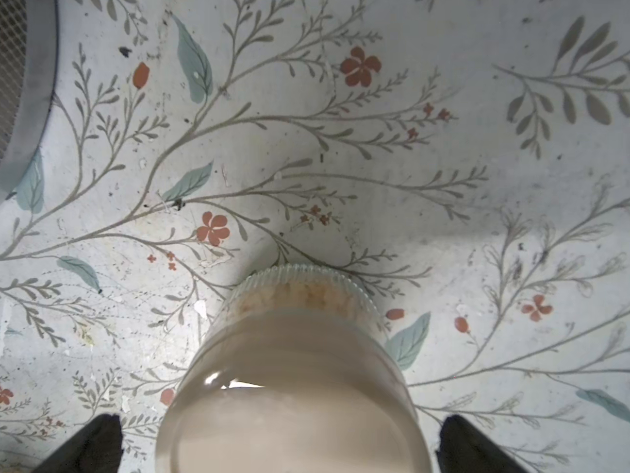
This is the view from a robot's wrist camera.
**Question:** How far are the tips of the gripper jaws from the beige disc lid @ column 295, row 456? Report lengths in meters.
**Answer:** 0.007 m.

